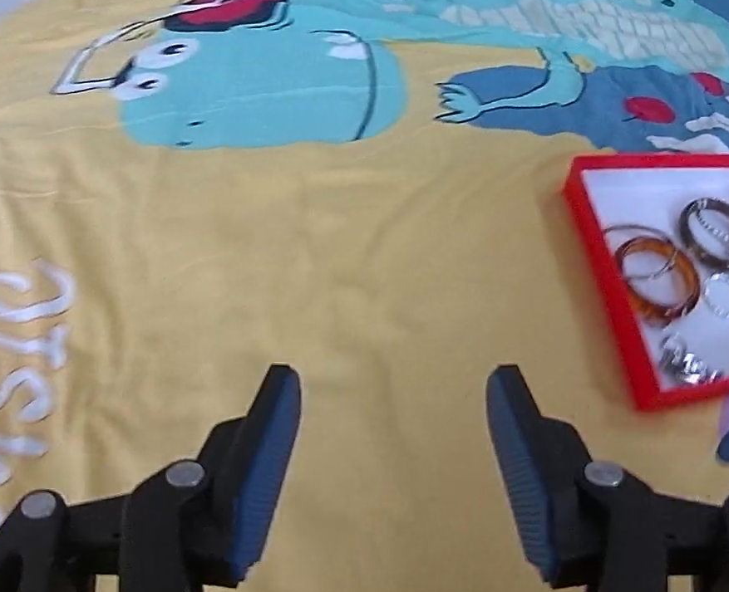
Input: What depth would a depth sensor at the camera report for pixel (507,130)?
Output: Around 44.7 cm
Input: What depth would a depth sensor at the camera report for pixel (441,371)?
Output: Around 31.5 cm
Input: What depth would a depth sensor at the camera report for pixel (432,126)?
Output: Around 45.6 cm
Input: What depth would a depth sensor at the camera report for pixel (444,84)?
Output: Around 49.9 cm
